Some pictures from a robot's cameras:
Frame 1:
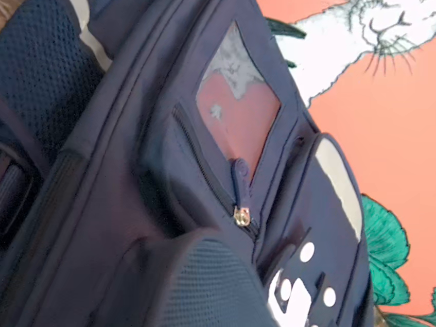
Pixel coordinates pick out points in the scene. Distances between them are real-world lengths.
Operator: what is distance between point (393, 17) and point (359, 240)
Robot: Roughly 7 inches
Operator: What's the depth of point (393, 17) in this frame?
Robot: Roughly 13 inches
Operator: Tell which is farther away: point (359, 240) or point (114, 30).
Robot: Point (359, 240)
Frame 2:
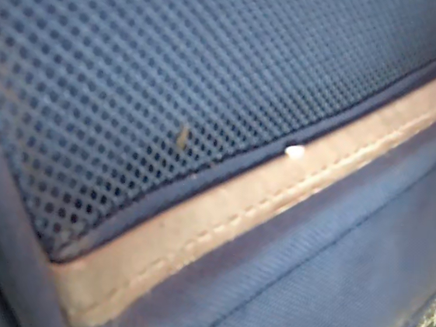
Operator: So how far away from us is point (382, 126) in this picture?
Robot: Roughly 4 inches
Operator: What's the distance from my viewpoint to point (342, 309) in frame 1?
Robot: Roughly 11 inches
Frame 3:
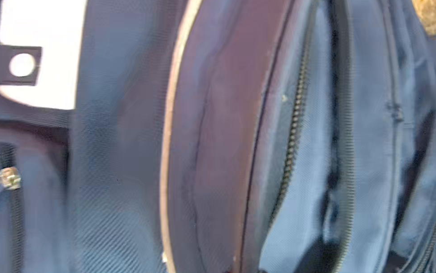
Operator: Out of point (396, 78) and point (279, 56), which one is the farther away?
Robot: Point (396, 78)
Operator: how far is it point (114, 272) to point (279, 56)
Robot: Roughly 5 inches
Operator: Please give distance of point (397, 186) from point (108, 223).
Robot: Roughly 6 inches
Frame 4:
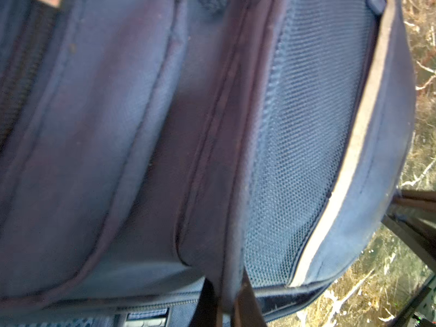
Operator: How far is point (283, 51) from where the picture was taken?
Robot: Roughly 2 inches
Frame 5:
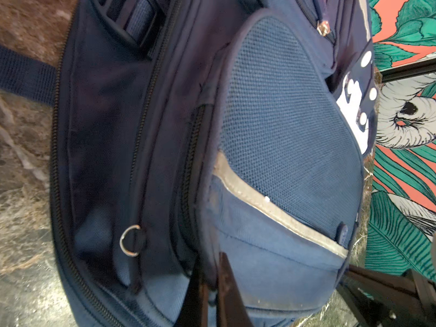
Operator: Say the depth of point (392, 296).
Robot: Roughly 8 inches
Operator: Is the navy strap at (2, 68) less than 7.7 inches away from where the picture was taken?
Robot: Yep
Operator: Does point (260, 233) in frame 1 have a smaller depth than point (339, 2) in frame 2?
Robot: Nope
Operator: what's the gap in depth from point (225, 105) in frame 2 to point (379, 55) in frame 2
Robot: Roughly 1 inch
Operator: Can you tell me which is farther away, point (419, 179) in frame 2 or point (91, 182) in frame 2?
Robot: Point (419, 179) in frame 2
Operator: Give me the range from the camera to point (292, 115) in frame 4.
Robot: Roughly 3 inches
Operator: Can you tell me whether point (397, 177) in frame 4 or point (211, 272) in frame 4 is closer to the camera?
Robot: Point (211, 272) in frame 4
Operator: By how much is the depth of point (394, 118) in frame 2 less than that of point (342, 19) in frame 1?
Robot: 10 inches
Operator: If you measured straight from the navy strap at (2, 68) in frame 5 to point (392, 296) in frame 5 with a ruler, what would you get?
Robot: Roughly 15 inches
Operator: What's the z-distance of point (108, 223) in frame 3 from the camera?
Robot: Roughly 6 inches
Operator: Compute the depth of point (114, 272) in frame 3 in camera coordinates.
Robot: Roughly 6 inches
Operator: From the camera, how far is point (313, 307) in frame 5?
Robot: Roughly 6 inches
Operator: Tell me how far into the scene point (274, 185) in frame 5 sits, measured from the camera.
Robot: Roughly 5 inches
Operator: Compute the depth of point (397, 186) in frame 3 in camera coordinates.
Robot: Roughly 7 inches
